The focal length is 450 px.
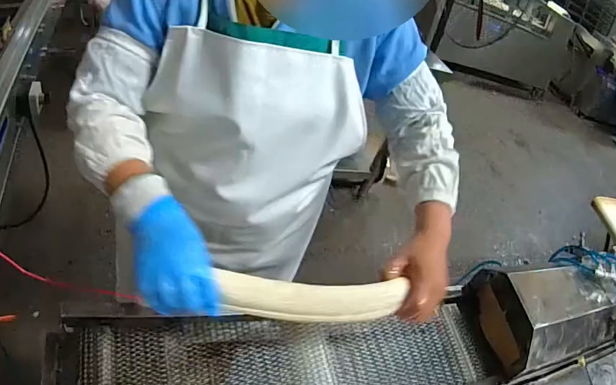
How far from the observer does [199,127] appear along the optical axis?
0.583 metres

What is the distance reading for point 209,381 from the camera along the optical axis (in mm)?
556

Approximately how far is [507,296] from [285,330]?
413 millimetres

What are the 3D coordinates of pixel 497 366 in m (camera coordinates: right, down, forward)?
(0.372, 0.304, 0.729)

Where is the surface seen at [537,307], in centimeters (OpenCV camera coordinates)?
(42.4, 18.7, 69.9)

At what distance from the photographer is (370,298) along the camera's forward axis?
52.8 cm

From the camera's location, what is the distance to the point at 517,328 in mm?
699

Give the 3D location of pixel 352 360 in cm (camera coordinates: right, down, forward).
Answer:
(7.9, 25.5, 65.5)

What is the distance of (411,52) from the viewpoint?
2.104ft

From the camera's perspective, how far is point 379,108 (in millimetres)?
690

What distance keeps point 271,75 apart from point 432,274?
0.324 m

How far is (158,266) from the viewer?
441mm

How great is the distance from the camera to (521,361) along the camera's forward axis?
0.683m

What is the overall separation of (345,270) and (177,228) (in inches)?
56.72

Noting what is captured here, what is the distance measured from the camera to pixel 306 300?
20.10 inches
